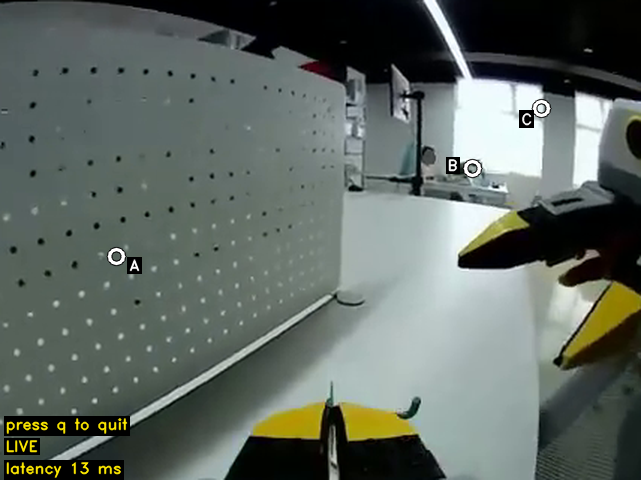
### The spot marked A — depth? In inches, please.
9.0 in

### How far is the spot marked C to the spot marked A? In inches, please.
238.7 in

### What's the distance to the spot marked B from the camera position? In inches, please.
141.5 in

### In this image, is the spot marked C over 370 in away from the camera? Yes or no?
No

